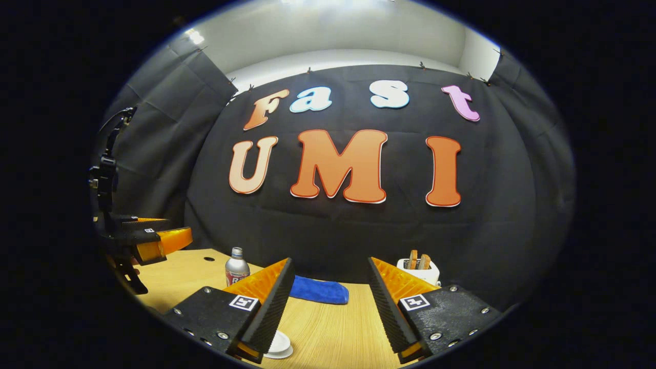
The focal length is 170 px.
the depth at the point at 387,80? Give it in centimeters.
60.0

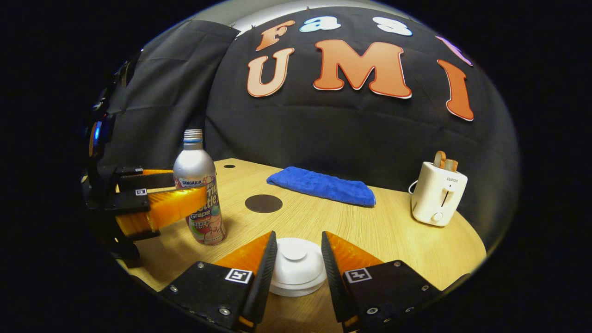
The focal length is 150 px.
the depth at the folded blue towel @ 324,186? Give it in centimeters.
44.9

